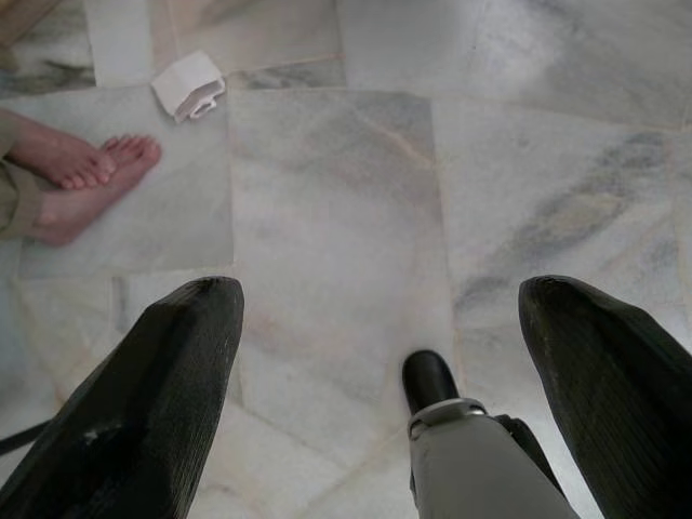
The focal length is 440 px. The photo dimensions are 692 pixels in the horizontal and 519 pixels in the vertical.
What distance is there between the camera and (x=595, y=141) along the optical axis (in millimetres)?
651

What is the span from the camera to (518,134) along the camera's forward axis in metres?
0.664

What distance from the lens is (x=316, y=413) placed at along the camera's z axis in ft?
2.118

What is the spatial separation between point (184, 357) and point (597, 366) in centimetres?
6.6

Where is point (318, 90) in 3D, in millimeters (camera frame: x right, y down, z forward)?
(-46, -271, 709)

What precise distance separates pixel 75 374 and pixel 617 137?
0.927m

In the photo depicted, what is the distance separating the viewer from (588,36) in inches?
26.62

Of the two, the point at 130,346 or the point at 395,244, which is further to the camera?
the point at 395,244

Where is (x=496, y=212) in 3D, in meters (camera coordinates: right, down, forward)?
(0.223, -0.068, 0.652)

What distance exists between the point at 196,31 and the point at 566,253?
0.707 m

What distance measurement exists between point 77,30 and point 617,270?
1.005m

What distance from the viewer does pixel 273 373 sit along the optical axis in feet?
2.164

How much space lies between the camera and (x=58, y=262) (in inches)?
29.27

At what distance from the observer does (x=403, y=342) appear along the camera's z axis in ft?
2.110

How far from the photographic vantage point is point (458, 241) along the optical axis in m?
0.653

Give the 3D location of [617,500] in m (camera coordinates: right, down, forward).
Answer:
(0.043, 0.038, 0.068)

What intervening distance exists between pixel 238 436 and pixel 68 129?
608 mm

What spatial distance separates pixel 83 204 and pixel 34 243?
15.6 cm

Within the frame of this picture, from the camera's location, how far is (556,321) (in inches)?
3.35

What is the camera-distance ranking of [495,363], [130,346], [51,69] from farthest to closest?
[51,69] > [495,363] > [130,346]

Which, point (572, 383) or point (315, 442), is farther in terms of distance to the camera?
point (315, 442)

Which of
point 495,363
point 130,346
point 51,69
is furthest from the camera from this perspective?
point 51,69

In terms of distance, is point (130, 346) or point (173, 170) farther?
point (173, 170)
